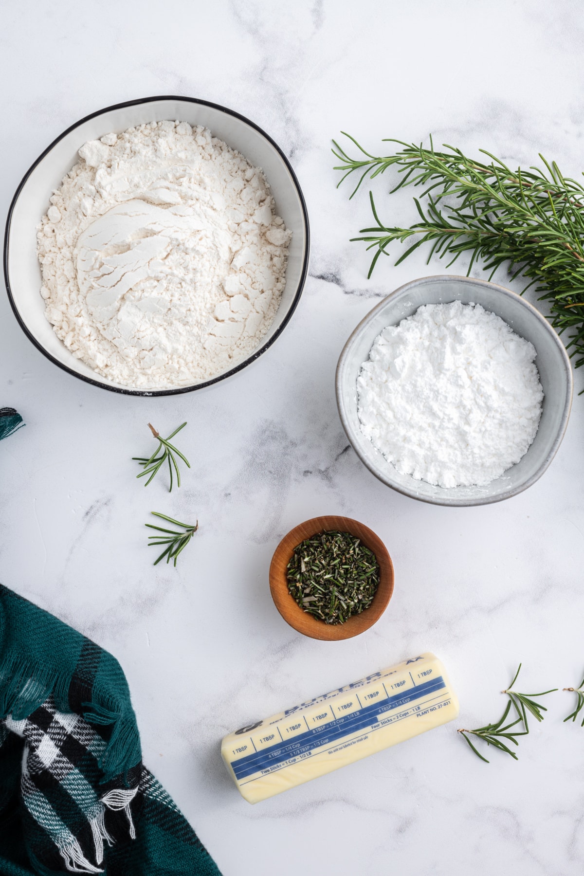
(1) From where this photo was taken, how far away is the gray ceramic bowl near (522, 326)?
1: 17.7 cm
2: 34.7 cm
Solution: 2
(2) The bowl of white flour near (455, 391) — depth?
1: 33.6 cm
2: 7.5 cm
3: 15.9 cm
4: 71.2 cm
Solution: 1
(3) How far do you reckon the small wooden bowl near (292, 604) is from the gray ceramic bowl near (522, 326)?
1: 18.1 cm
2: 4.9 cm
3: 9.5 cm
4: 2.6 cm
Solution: 1
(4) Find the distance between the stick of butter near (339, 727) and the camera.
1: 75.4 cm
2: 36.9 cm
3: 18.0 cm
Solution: 2
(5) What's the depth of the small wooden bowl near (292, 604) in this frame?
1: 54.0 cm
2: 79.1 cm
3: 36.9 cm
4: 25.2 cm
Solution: 3
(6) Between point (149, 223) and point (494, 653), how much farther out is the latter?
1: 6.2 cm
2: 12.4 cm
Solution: 1
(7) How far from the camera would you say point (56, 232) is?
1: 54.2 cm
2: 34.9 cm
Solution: 2
